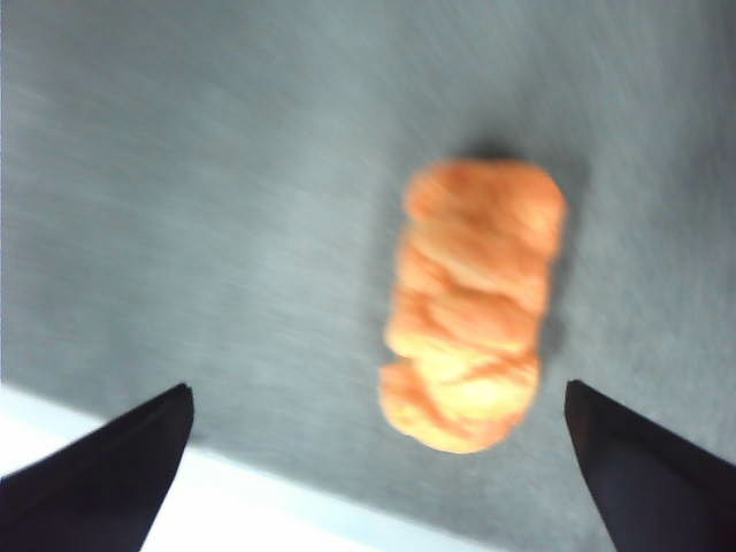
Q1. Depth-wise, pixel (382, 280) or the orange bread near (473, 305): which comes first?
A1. Should be the orange bread near (473, 305).

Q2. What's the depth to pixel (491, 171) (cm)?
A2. The depth is 18.7 cm.

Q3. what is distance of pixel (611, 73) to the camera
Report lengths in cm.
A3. 20.5 cm, roughly.

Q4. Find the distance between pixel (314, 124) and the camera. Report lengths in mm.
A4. Its depth is about 237 mm.

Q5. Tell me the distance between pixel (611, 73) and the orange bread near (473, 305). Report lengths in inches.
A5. Somewhere around 4.3 in.

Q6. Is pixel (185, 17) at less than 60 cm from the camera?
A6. Yes.

